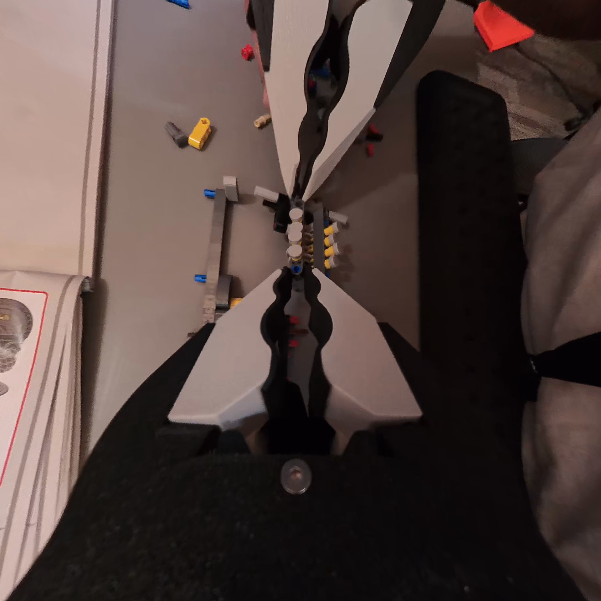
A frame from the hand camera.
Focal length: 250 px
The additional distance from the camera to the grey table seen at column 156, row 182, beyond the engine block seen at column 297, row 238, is 3.5 centimetres.
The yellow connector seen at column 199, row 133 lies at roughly 18.6 centimetres from the camera.
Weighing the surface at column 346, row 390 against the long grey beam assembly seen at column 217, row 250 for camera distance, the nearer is the surface at column 346, row 390.
